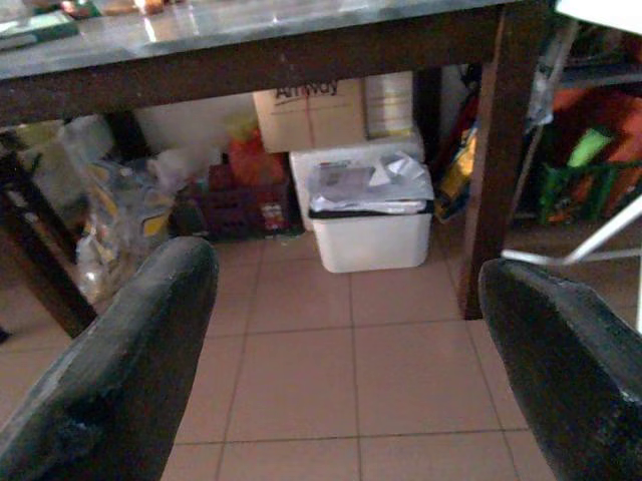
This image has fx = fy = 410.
(1) I'm trying to tell which is farther from the camera, pixel x=331, y=387 or pixel x=504, y=91.
Solution: pixel x=331, y=387
(2) How much farther into the scene does pixel x=284, y=118 lie than pixel x=217, y=430? [inches] A rough figure will do.
Solution: about 10 in
(3) What is the depth value of pixel x=10, y=139? [inches] A rough figure will do.
Solution: about 46 in
(4) Find the distance between pixel x=213, y=83 and the camera. [inches] A rough figure will do.
Solution: about 25 in
